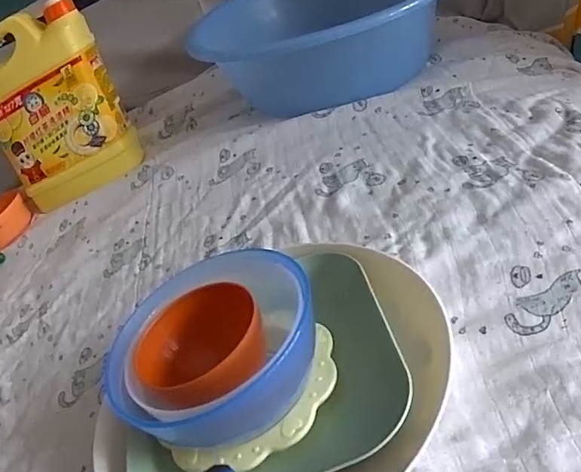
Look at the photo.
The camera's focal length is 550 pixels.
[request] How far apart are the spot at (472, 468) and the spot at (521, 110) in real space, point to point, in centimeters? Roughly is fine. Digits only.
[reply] 32
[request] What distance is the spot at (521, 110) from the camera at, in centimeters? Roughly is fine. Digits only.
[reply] 42
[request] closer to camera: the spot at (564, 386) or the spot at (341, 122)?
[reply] spot at (564, 386)
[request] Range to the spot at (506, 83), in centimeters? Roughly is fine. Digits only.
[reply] 47
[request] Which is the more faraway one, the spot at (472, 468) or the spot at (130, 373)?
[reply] spot at (130, 373)
